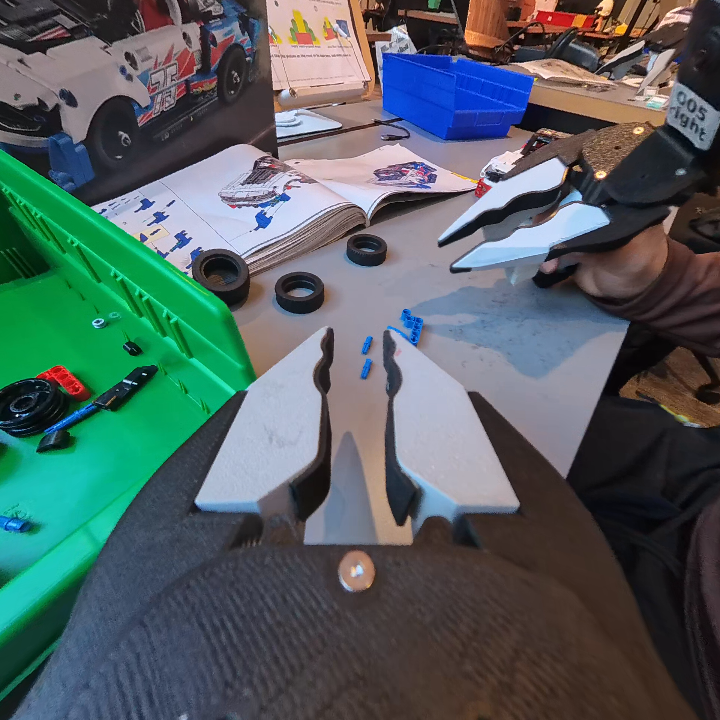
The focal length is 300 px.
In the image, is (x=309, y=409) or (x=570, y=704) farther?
(x=309, y=409)

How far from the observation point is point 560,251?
207 millimetres

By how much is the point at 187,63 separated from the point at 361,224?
0.246m

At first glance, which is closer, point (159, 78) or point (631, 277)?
point (631, 277)

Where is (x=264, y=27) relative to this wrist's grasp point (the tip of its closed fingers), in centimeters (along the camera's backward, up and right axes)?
(-19.8, 37.1, -11.1)

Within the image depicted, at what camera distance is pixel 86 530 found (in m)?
0.105

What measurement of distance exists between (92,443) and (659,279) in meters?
0.426

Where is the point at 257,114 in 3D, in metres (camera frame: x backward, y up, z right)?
(-0.400, 0.325, -0.136)

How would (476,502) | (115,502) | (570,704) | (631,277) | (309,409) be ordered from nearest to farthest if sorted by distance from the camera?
(570,704)
(476,502)
(309,409)
(115,502)
(631,277)

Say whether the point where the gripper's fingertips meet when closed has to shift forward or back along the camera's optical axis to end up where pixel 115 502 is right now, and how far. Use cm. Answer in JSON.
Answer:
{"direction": "back", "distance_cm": 4.0}

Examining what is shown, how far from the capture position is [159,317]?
150 mm

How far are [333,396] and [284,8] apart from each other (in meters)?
0.626

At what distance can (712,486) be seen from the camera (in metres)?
0.256

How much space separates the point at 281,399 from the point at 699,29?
268 millimetres

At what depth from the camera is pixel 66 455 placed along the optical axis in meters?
0.167

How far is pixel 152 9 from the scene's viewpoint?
0.286 meters

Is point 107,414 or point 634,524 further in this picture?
point 634,524

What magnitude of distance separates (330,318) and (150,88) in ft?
1.048

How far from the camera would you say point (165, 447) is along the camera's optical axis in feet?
0.573

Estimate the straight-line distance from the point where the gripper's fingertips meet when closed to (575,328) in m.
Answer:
0.234

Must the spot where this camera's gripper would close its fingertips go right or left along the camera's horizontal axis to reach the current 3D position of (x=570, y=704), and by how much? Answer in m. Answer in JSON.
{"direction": "right", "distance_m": 0.027}

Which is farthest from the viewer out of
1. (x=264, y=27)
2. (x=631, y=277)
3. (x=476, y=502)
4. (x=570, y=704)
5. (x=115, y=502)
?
(x=264, y=27)

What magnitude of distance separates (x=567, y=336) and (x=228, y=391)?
28.0 centimetres

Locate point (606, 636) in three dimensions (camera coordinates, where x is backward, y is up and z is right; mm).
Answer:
(-46, -42, 37)

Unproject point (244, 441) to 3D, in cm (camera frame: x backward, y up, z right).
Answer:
(-7.7, -2.1, -3.0)

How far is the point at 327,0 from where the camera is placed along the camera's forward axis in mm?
515

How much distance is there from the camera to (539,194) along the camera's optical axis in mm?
221
